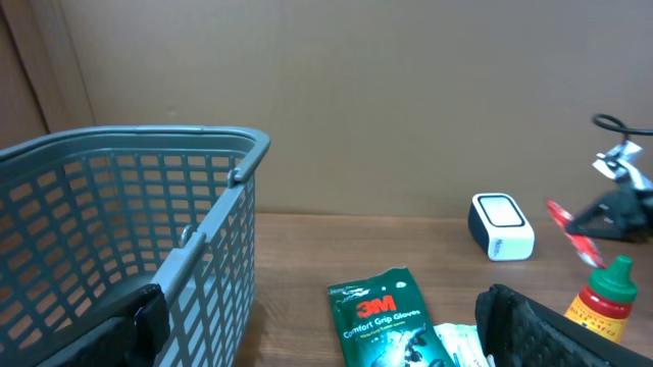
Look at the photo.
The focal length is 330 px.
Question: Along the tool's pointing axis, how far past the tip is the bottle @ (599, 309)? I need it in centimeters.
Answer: 17.7 centimeters

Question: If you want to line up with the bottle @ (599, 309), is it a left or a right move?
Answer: Right

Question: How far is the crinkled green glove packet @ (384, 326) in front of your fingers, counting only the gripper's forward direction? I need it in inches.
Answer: 9.8 inches

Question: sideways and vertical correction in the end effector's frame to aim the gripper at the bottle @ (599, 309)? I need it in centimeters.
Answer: 28.1 centimeters to the right; 19.3 centimeters down

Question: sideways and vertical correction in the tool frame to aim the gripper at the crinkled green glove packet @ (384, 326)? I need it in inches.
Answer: 3.1 inches to the right; 11.9 inches down

